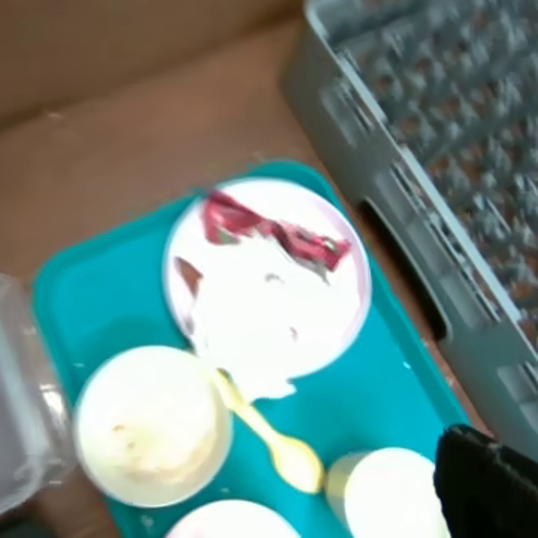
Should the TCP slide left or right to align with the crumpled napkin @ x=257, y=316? Right
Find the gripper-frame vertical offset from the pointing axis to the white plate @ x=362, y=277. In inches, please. Down 5.2 inches
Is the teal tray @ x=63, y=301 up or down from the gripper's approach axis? Down
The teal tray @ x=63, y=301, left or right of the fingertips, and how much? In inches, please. Left 5.2 inches
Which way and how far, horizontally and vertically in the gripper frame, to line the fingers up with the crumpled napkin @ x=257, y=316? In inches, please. Right 1.9 inches and down 6.4 inches
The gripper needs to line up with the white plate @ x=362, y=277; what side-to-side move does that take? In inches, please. Right 5.8 inches
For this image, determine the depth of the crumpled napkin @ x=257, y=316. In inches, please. Roughly 17.7 inches
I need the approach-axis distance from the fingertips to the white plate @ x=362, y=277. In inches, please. Roughly 13.2 inches
